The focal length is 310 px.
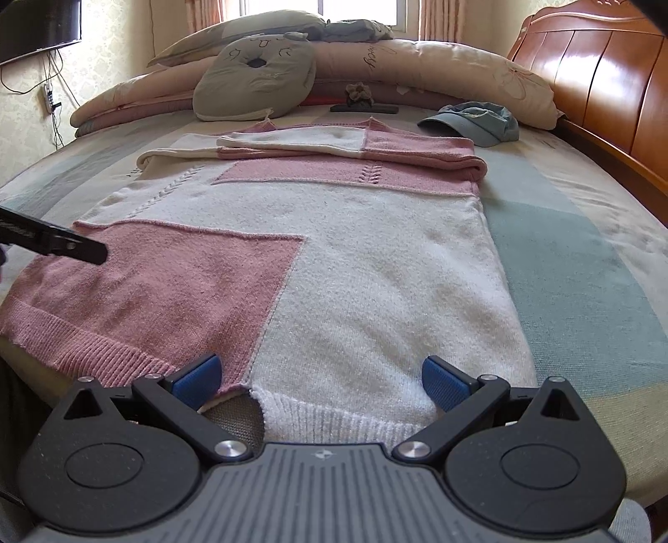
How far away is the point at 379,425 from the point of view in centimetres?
12.2

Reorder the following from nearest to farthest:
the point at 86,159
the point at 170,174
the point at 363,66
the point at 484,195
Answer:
the point at 484,195, the point at 170,174, the point at 86,159, the point at 363,66

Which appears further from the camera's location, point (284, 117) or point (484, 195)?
point (284, 117)

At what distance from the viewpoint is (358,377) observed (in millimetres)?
141

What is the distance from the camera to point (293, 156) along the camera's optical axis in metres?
0.372

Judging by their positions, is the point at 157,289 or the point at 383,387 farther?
the point at 157,289

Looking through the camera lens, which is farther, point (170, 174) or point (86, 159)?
point (86, 159)

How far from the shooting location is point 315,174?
315 millimetres

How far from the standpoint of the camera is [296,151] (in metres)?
0.370

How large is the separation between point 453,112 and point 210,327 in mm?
590

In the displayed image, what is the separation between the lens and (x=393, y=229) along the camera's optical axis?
23.4 centimetres

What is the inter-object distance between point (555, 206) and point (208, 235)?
1.231ft

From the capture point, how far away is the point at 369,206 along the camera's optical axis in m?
0.262

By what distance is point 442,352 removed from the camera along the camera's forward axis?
0.148m

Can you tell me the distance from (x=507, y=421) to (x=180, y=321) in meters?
0.167

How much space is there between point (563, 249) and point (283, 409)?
0.265 metres

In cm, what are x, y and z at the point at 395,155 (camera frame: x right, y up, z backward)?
(8.2, 15.2, -33.3)

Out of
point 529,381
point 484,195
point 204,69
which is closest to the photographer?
point 529,381

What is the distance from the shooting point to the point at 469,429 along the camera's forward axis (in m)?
0.063

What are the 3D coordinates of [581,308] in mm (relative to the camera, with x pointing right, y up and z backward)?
(184, -15, -166)

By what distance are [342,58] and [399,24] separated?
6.011 feet

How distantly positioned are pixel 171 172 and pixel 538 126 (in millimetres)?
939

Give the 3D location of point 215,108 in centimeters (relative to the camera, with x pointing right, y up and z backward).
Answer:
(-25.7, 42.0, -61.7)
